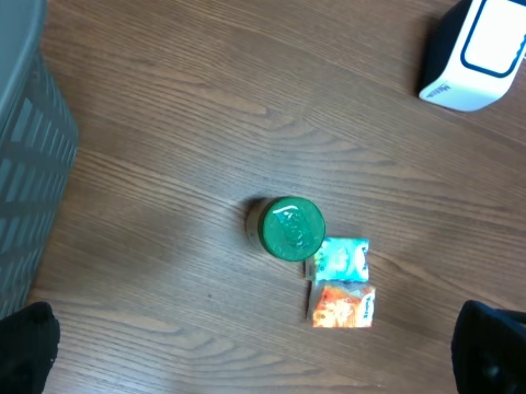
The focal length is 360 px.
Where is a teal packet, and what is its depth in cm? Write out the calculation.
Location: (335, 263)
Endpoints: (336, 279), (337, 237)
Span in the image = √((337 − 336)² + (279 − 237)²) = 42 px
Actual span ≈ 4.9 cm
Distance from the camera = focal length × actual span / span in the image = 360 × 4.9 / 42 = 42.0 cm
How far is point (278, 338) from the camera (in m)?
0.43
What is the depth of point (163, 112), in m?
0.42
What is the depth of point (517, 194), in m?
0.49
